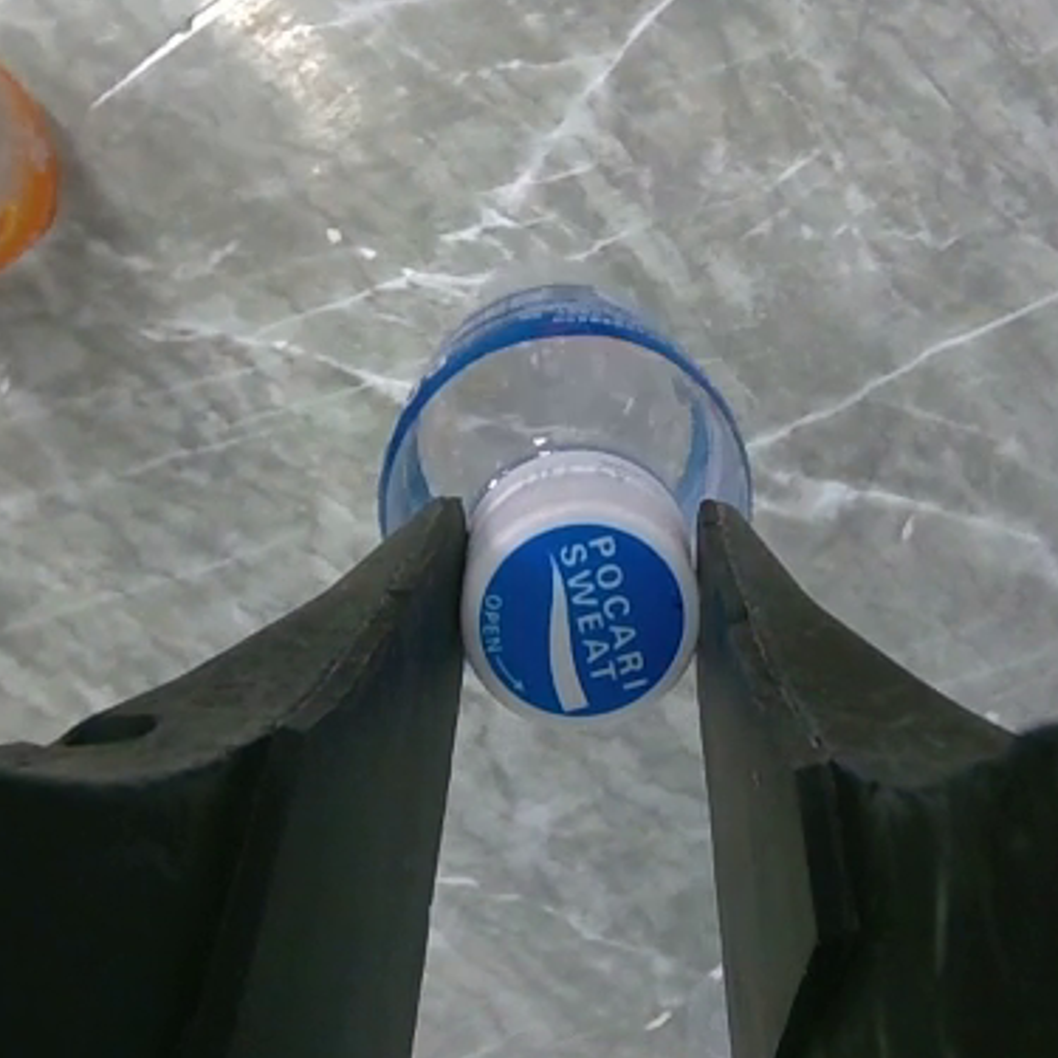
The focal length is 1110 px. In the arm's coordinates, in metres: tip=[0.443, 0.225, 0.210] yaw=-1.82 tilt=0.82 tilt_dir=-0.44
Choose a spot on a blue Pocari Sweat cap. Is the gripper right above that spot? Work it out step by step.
Blue Pocari Sweat cap: at (585, 619)
Going straight down, the gripper lands at: (579, 529)
Gap right in the image ≈ -0.001 m
Gap up in the image ≈ -0.009 m
Image right, in the arm's axes = (cos(yaw), sin(yaw)) = (cos(-1.82), sin(-1.82)) = (-0.247, -0.969)
Image up, in the arm's axes = (-sin(yaw), cos(yaw)) = (0.969, -0.247)
Move = gap right * image right + gap up * image up = -0.001 * (-0.247, -0.969) + (-0.009) * (0.969, -0.247) = (-0.008, 0.003) m
New position = tip + move = (0.443, 0.225) + (-0.008, 0.003) = (0.435, 0.228) m
Length of the move = sqrt((-0.008)^2 + 0.003^2) = 0.009 m
Lined up (within 0.02 m)? 0.009 < 0.02, so yes
